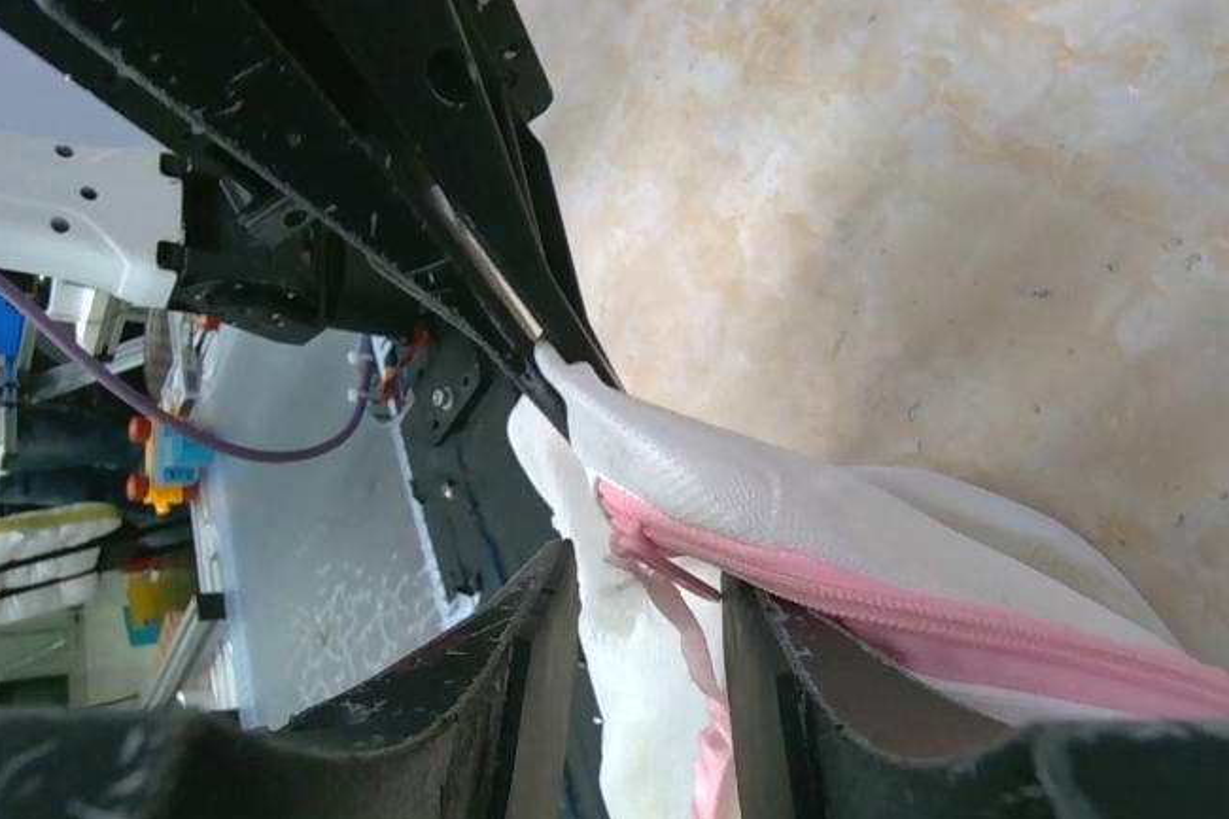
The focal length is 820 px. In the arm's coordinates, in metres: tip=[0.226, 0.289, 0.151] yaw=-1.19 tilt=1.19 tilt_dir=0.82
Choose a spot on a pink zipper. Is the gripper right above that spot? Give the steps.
Pink zipper: pixel (969, 644)
Going straight down, the gripper lands at: (650, 555)
Offset right in the image ≈ 0.050 m
Offset up in the image ≈ -0.012 m
Image right, in the arm's axes = (cos(yaw), sin(yaw)) = (cos(-1.19), sin(-1.19)) = (0.372, -0.928)
Image up, in the arm's axes = (-sin(yaw), cos(yaw)) = (0.928, 0.372)
Move = offset right × image right + offset up × image up = 0.050 × (0.372, -0.928) + (-0.012) × (0.928, 0.372) = (0.007, -0.051) m
New position = tip + move = (0.226, 0.289) + (0.007, -0.051) = (0.233, 0.238) m
Distance to move = √(0.007² + (-0.051)²) = 0.051 m
Lined up (within 0.02 m)? 0.051 ≥ 0.02, so no
